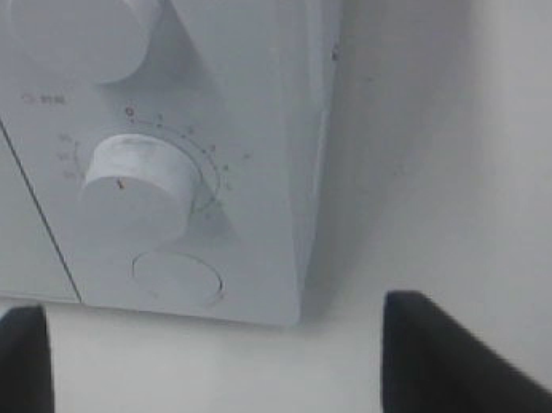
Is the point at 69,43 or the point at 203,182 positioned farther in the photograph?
the point at 203,182

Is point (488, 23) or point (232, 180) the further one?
point (488, 23)

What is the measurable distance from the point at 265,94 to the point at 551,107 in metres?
0.246

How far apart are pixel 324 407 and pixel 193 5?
0.184 metres

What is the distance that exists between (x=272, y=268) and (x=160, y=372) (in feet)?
0.256

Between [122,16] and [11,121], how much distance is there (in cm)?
7.9

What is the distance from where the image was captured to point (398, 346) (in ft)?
0.370

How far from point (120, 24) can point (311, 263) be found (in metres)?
0.199

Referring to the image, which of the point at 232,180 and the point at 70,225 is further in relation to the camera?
the point at 70,225

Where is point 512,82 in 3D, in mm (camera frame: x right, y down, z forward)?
(126, -67, 439)

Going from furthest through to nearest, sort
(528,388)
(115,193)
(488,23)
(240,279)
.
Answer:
(488,23) → (240,279) → (115,193) → (528,388)

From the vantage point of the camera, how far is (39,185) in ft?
0.900

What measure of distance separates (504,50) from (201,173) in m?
0.262

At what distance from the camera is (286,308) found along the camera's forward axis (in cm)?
31.8

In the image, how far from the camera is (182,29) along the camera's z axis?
21.2 cm

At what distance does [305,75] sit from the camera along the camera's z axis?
0.282 meters

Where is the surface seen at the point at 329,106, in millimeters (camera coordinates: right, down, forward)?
(27, -50, 398)

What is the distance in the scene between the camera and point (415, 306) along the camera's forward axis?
114 millimetres

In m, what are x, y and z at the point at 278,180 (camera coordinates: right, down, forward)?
(0.001, -0.008, 0.257)

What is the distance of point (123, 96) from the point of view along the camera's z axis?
23.4 centimetres

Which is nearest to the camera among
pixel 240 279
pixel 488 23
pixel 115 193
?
pixel 115 193

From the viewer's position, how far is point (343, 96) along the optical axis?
437 mm

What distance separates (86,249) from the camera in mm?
302
